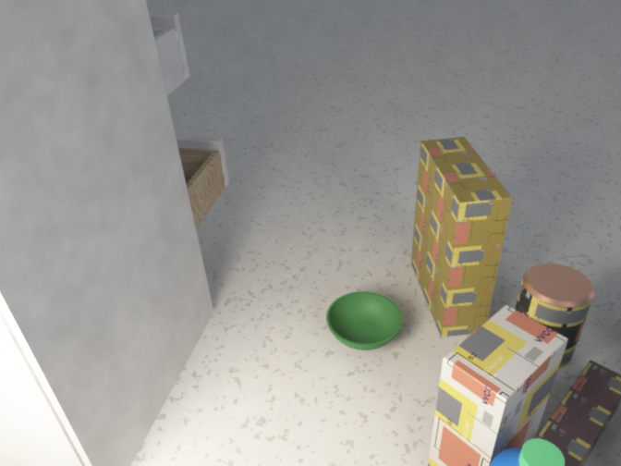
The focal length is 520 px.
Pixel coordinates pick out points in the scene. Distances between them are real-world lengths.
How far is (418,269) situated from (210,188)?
12.91 inches

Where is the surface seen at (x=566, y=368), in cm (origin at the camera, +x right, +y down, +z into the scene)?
(30.6, 16.3, 64.7)

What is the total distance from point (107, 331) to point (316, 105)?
98.1cm

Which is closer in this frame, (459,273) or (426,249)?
(459,273)

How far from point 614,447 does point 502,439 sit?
0.19 metres

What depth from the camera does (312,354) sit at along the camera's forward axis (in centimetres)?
68.0

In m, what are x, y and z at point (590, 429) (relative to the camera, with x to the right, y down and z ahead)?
(0.278, 0.196, 0.538)

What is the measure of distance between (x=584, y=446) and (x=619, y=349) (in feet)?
0.64

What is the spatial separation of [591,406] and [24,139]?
588mm

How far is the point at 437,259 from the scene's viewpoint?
0.67 m

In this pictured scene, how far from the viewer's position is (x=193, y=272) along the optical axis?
2.203ft

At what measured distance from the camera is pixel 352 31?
1889 mm

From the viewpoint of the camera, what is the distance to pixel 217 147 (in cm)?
77.7

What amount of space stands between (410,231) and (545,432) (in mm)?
411

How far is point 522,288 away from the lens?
620mm

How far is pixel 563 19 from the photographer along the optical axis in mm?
1832

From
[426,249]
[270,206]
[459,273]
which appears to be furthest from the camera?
[270,206]

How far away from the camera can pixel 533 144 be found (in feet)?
3.66

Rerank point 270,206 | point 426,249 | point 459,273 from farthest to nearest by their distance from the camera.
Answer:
point 270,206 → point 426,249 → point 459,273

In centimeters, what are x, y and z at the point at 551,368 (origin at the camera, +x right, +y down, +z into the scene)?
(21.0, 11.8, 47.0)

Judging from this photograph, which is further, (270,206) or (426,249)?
(270,206)

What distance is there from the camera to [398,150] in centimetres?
112.9
